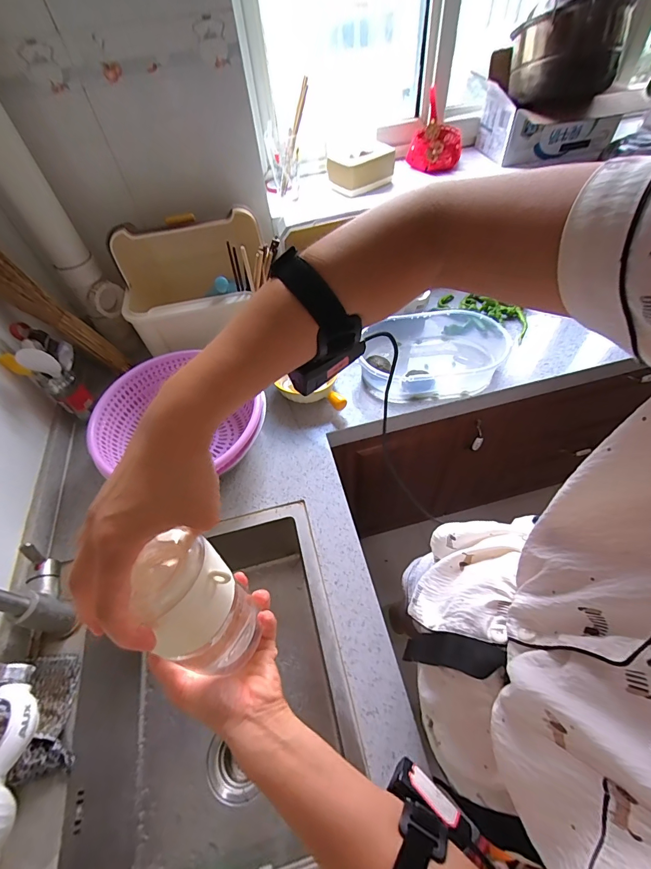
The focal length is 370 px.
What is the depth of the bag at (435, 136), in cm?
104.4
